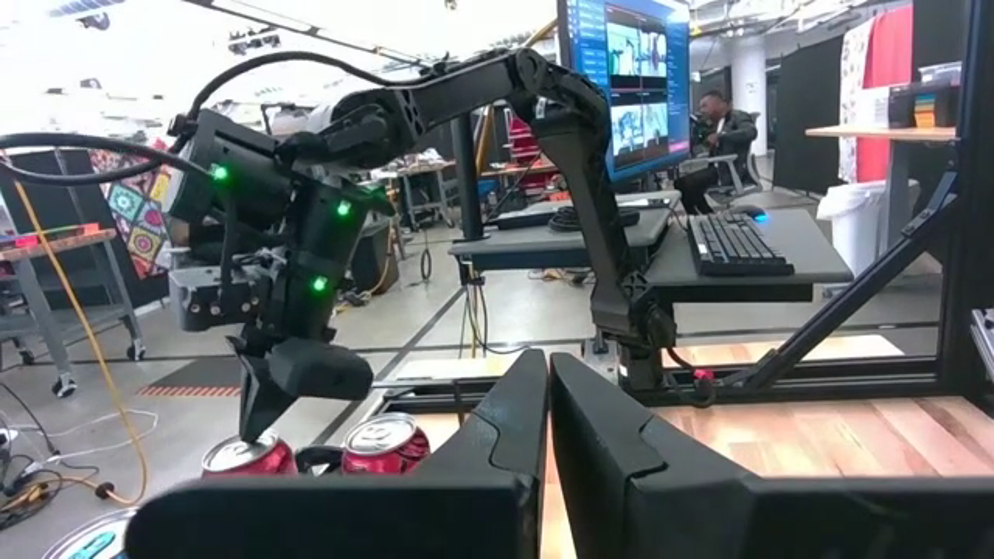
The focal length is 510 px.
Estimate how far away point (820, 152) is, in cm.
407.7
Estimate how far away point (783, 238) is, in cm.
107.2
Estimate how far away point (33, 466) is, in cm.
236.2
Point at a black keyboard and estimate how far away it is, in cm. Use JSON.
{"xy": [733, 253], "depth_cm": 93.8}
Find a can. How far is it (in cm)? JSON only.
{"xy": [389, 447], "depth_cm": 35.5}
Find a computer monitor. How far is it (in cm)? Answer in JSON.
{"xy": [623, 36], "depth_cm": 102.5}
